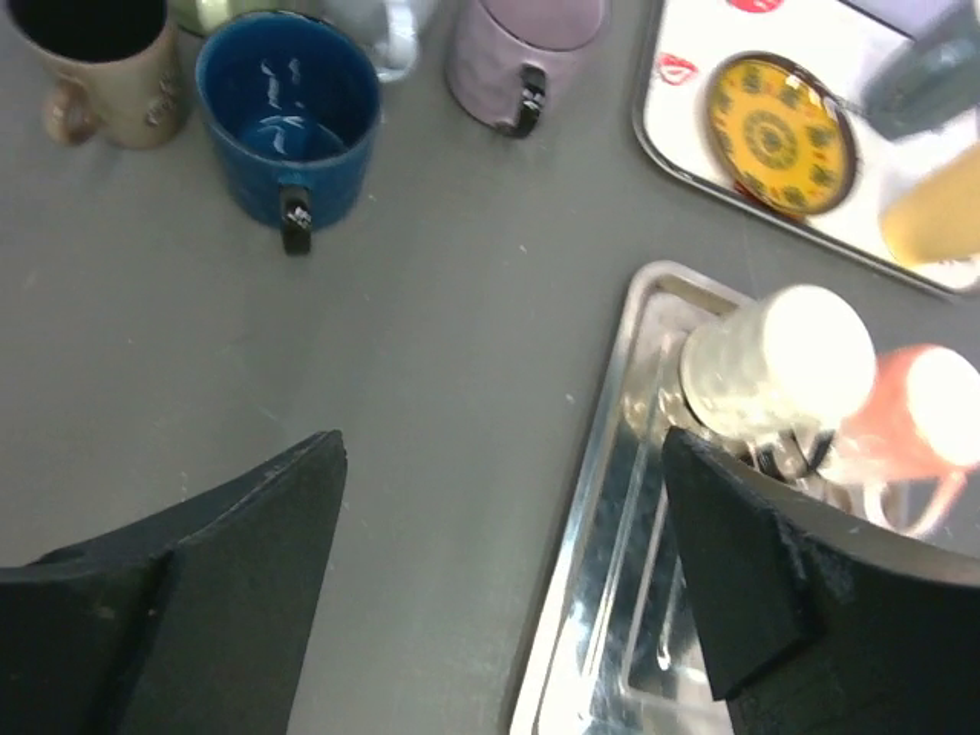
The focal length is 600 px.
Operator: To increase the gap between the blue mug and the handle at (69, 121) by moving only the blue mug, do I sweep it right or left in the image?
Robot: Right
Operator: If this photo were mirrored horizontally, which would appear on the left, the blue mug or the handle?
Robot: The blue mug
